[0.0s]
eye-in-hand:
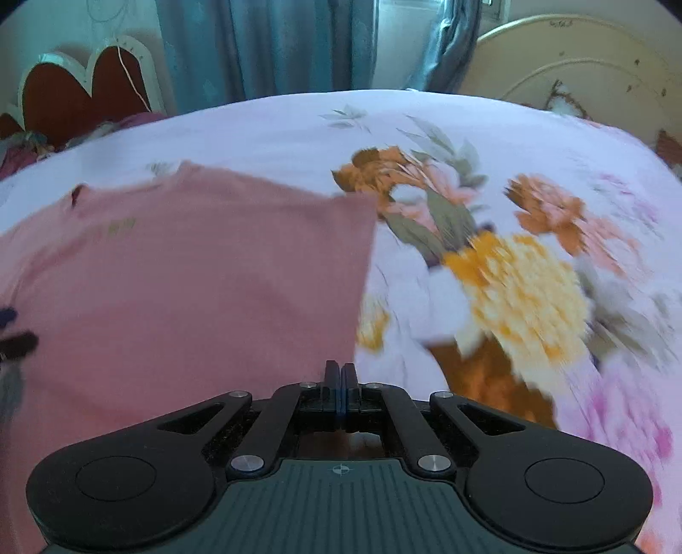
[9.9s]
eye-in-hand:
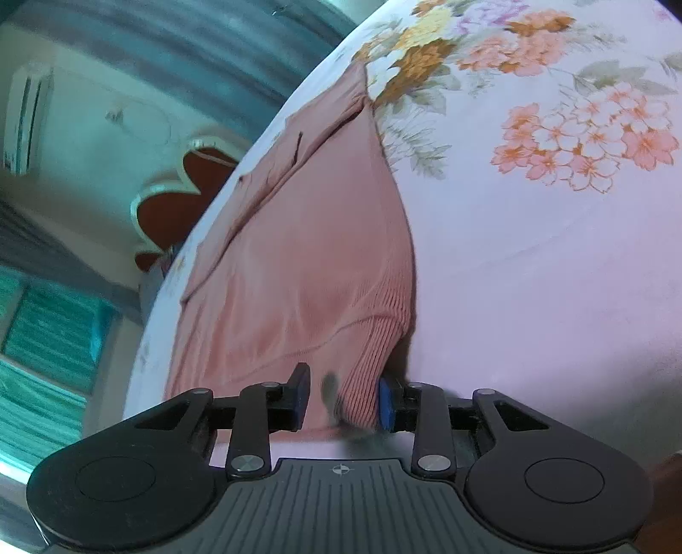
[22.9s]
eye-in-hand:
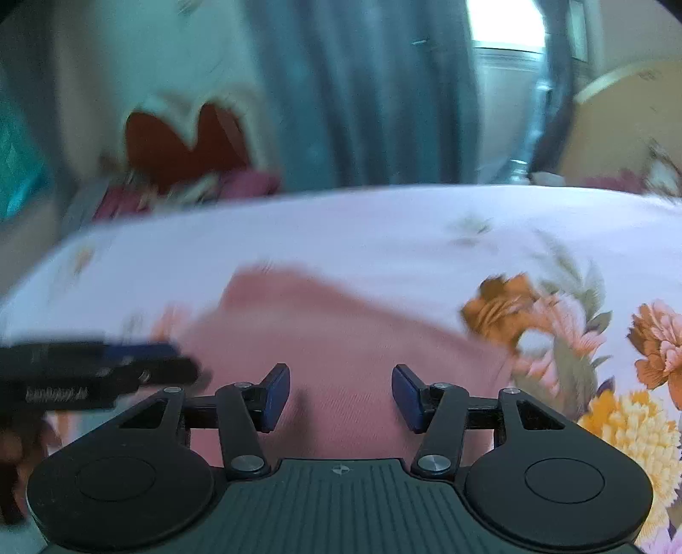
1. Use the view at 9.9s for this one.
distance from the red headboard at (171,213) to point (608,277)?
234.4 centimeters
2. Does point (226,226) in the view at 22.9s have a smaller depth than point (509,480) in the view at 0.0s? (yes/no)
no
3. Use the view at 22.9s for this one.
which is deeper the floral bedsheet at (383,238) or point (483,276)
the floral bedsheet at (383,238)
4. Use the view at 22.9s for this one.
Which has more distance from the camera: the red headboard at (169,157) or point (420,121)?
the red headboard at (169,157)
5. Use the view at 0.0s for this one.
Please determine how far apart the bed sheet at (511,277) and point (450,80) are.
115.6 centimeters
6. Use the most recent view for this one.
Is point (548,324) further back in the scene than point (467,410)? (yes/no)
yes
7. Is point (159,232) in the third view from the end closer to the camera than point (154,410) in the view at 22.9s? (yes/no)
no
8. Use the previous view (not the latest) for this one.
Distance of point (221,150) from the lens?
163.5 centimeters
